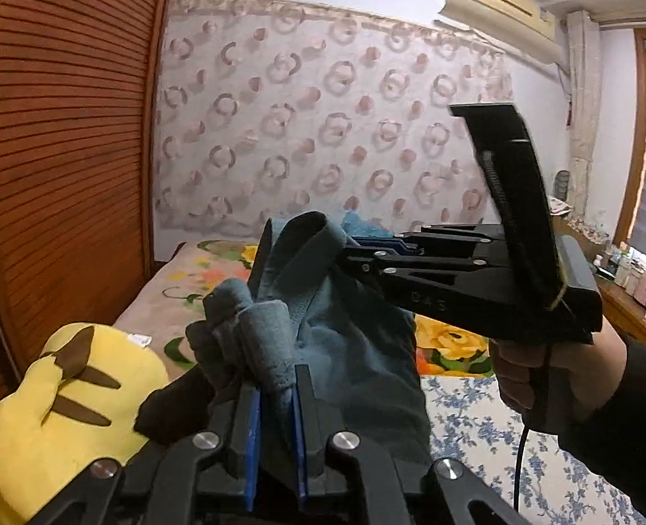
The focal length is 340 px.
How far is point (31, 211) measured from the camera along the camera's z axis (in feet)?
1.475

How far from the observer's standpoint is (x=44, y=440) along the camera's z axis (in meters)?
0.242

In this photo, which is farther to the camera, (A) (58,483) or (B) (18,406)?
(B) (18,406)

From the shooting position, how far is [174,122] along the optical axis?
1.767 metres

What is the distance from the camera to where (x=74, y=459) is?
0.835 ft

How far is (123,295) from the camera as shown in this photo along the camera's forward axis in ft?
2.987

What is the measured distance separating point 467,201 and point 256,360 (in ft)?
7.237

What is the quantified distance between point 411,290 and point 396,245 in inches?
1.46

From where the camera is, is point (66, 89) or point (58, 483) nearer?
point (58, 483)

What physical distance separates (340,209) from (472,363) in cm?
136.2

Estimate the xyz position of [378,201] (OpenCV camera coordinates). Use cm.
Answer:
(35.0, -38.1, 207.0)

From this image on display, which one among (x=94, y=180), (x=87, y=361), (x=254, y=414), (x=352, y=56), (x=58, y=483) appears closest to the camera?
(x=254, y=414)

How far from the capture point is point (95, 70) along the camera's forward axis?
0.561m

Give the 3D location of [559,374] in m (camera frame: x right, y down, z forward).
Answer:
(0.152, 0.065, 0.163)

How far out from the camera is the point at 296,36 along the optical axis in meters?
1.633

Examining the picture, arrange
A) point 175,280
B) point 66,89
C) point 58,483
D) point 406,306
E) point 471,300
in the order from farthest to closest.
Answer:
point 175,280 > point 66,89 > point 58,483 > point 406,306 > point 471,300

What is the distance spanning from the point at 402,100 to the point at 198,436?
6.883 ft

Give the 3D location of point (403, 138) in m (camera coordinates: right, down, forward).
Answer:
(0.507, -0.760, 1.918)

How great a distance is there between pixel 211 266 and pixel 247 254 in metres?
0.190

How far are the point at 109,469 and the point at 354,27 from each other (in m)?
2.149

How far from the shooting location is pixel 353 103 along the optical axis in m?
1.825

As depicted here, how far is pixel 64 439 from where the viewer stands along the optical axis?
10.61 inches
